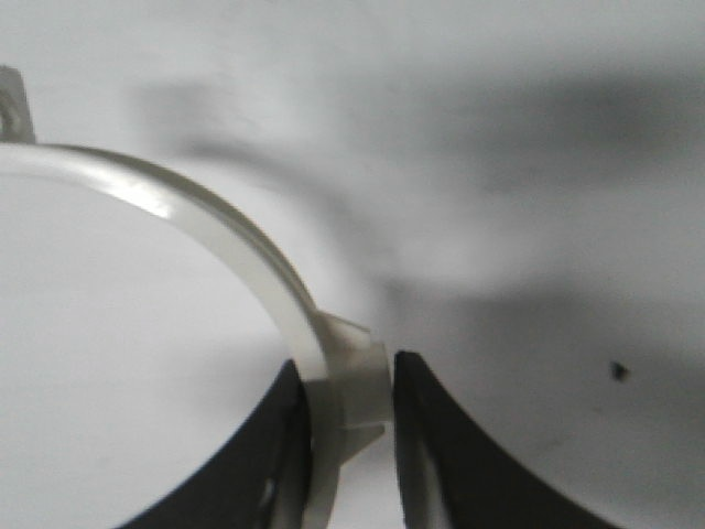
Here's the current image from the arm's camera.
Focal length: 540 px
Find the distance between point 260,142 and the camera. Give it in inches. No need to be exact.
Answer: 6 in
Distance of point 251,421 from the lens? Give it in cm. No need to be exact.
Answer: 9 cm
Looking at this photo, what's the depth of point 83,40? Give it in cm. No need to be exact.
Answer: 15 cm
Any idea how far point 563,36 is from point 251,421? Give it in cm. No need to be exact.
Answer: 12 cm
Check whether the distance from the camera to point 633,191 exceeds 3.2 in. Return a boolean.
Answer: True
